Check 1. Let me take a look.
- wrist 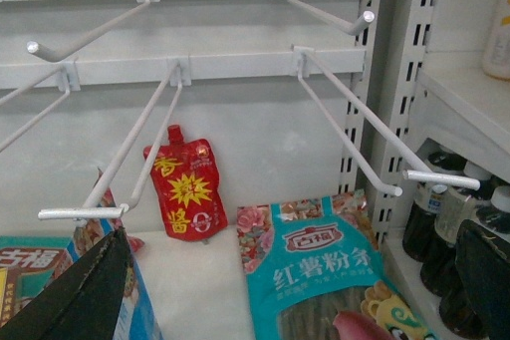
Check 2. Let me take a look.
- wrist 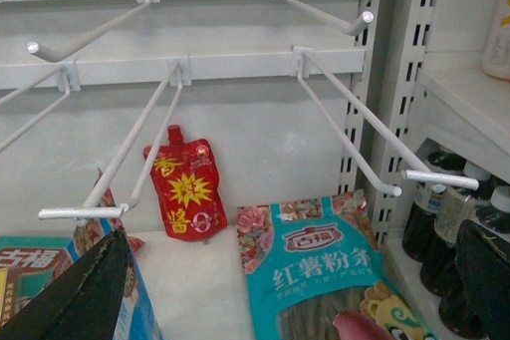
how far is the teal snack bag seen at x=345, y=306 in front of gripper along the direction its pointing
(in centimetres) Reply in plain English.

Something like 21.4 cm.

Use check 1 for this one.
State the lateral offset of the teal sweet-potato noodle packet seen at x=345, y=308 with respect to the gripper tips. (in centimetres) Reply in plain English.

Roughly 9.0 cm to the right.

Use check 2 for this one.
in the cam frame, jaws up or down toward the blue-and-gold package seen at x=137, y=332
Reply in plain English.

Direction: down.

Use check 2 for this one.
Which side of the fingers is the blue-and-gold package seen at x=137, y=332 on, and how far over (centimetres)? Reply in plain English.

Approximately 11.1 cm to the left.

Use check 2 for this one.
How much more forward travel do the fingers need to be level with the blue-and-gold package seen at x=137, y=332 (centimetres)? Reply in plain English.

Something like 15.4 cm.

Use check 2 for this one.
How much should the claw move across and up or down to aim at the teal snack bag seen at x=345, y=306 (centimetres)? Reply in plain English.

I'd say 9.1 cm to the right and 28.7 cm down.

